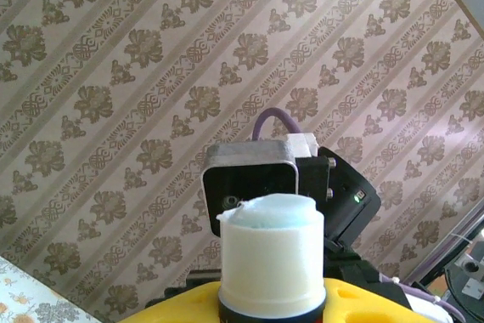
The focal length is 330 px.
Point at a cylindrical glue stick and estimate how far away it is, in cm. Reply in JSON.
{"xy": [272, 295], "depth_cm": 6.6}
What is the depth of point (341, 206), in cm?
23.9
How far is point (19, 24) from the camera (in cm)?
55.3
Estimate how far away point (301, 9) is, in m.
0.62
